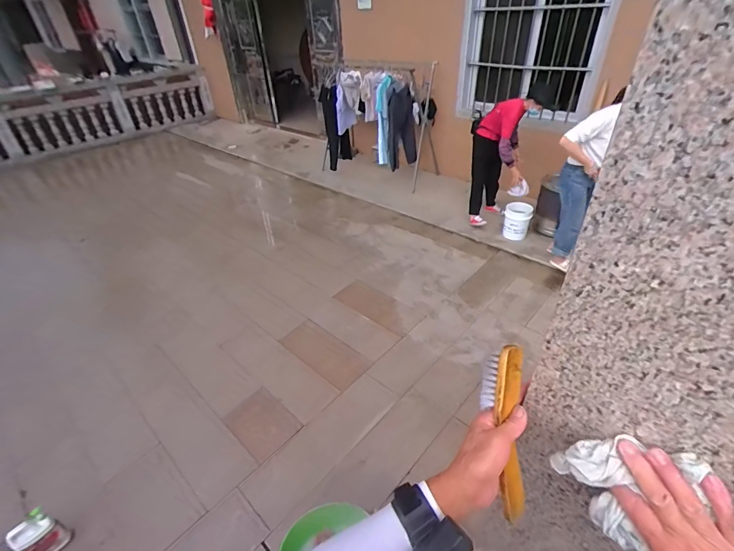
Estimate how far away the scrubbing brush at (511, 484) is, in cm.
43.7
